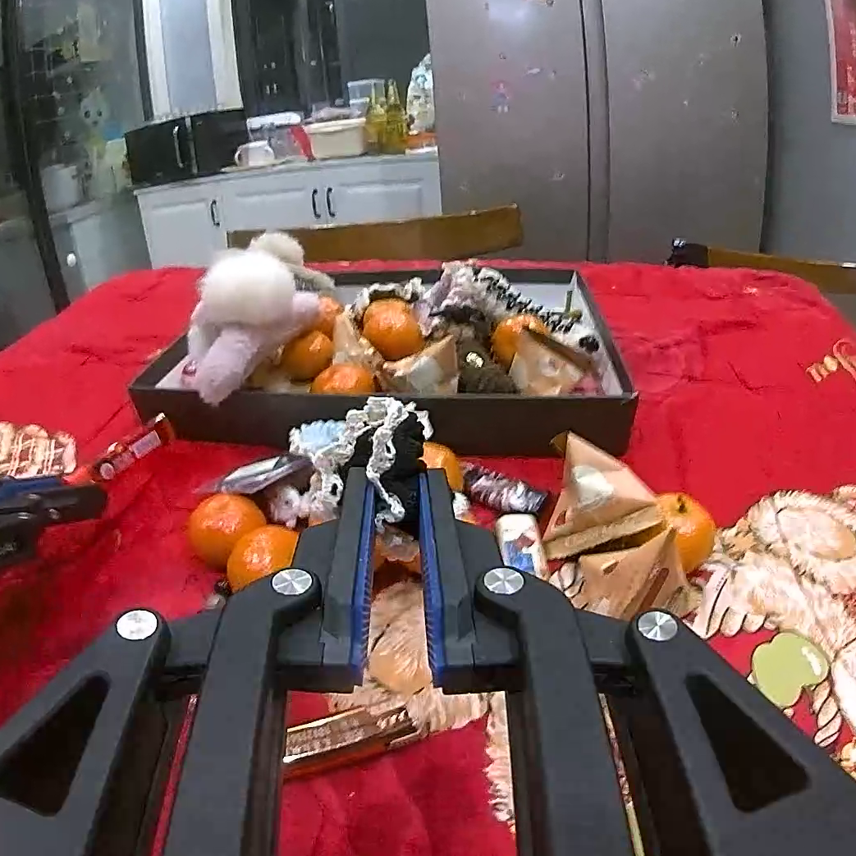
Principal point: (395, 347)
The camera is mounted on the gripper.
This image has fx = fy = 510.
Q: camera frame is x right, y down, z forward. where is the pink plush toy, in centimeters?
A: (-8.0, -2.5, 27.8)
